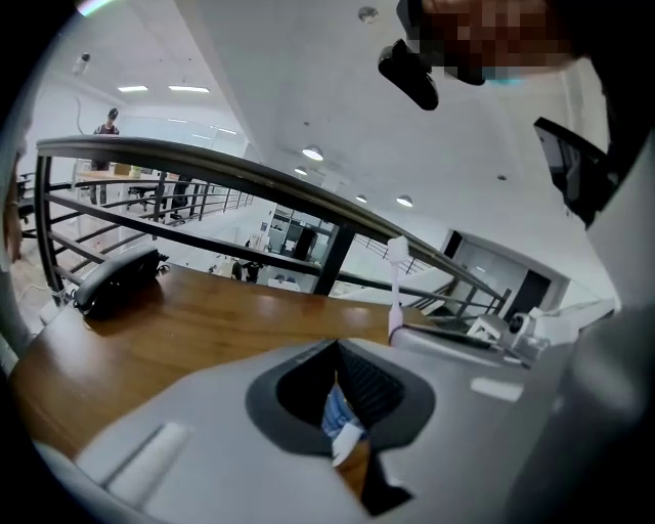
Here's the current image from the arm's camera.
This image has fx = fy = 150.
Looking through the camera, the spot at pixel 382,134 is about 258.8 centimeters away.
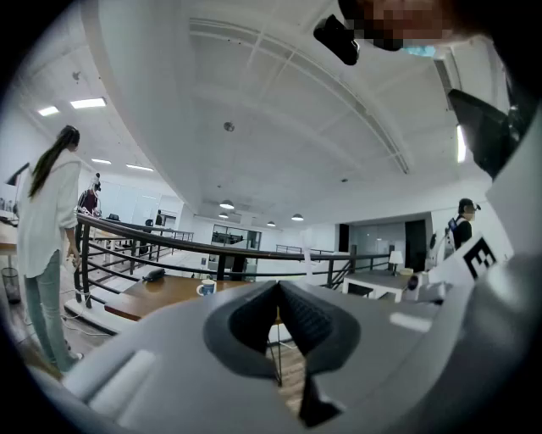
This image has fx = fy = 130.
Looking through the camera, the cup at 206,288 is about 60.0 centimeters away.
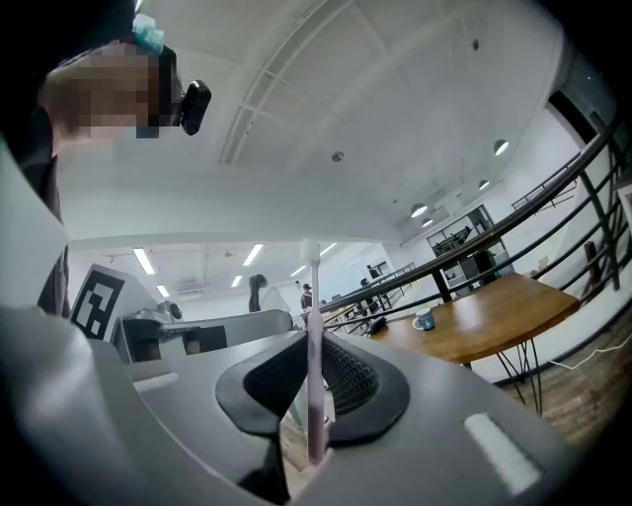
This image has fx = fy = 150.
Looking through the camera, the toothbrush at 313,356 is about 9.6 centimeters away.
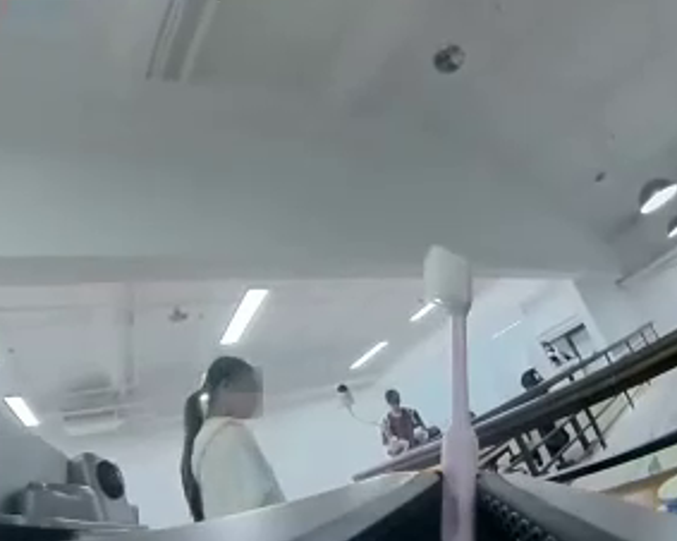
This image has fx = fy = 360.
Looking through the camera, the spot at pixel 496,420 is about 93.0 centimeters away.
